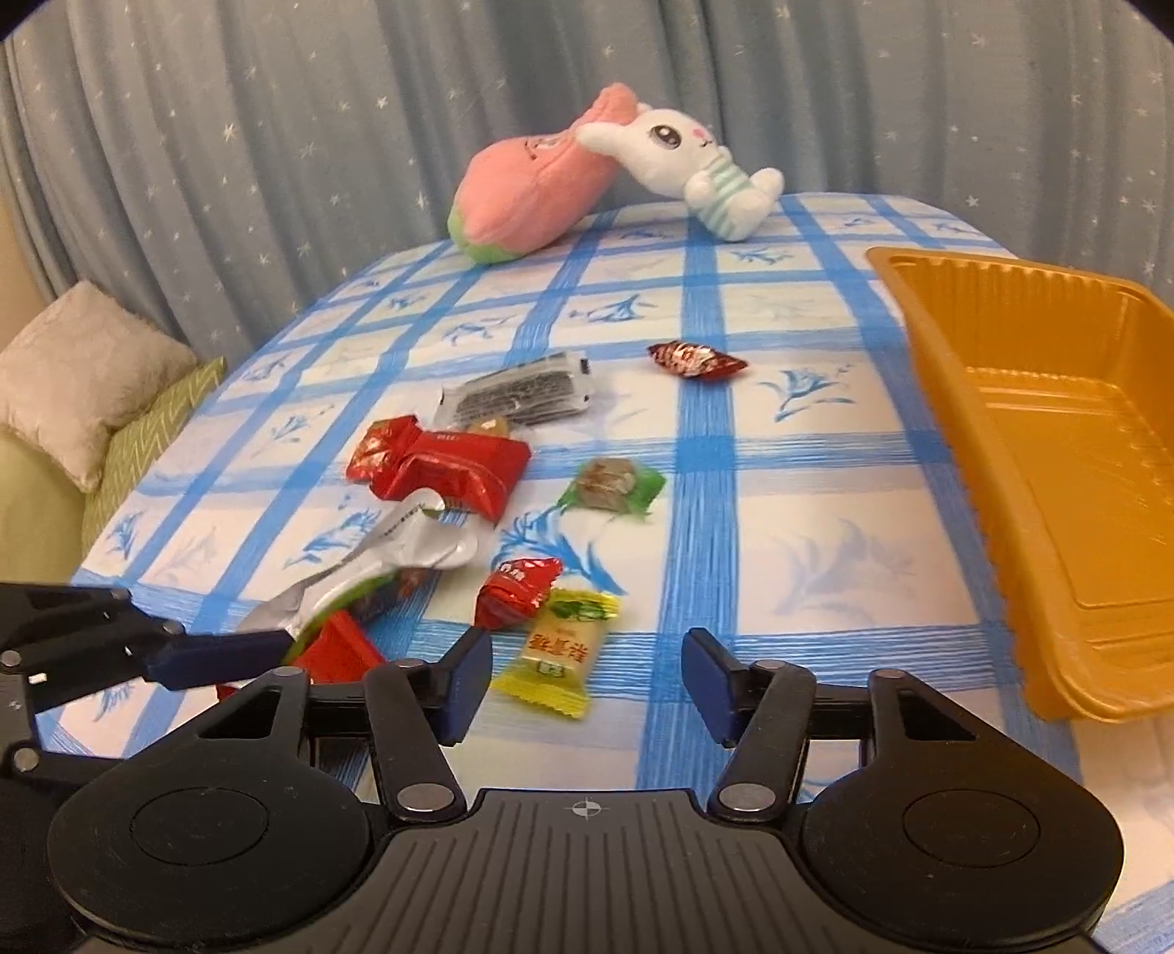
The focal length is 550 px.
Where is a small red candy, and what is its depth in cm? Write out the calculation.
Location: (519, 588)
Edge pixels: (489, 574), (540, 607)
Apparent size = √((540 − 489)² + (607 − 574)²) = 61 px
Actual size ≈ 2.0 cm
Distance from the camera = focal length × actual size / apparent size = 550 × 2.0 / 61 = 18.0 cm
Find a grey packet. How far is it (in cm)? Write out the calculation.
Location: (519, 392)
Edge pixels: (436, 425), (591, 377)
Apparent size = √((591 − 436)² + (425 − 377)²) = 162 px
Actual size ≈ 8.7 cm
Distance from the camera = focal length × actual size / apparent size = 550 × 8.7 / 162 = 29.5 cm
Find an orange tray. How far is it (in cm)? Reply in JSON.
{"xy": [948, 368], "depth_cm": 15.3}
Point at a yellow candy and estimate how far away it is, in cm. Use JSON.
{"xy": [561, 650], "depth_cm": 17.0}
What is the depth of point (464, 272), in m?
0.541
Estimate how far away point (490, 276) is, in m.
0.505
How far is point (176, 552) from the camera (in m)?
0.278
